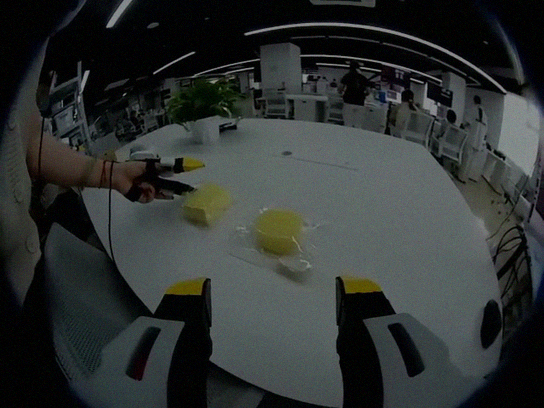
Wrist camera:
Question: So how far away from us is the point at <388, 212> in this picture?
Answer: 35.0 cm

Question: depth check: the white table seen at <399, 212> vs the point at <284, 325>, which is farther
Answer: the white table seen at <399, 212>

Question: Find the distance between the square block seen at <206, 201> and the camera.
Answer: 35.3 cm

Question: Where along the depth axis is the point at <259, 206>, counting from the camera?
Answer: 39.7 cm

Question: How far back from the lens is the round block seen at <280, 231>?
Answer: 28.3 cm

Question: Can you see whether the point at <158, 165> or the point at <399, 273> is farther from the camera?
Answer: the point at <158, 165>

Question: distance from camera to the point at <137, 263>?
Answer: 26.6 cm

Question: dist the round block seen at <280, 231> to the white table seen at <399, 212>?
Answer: 29.3 cm

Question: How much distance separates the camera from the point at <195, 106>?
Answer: 64.0 cm

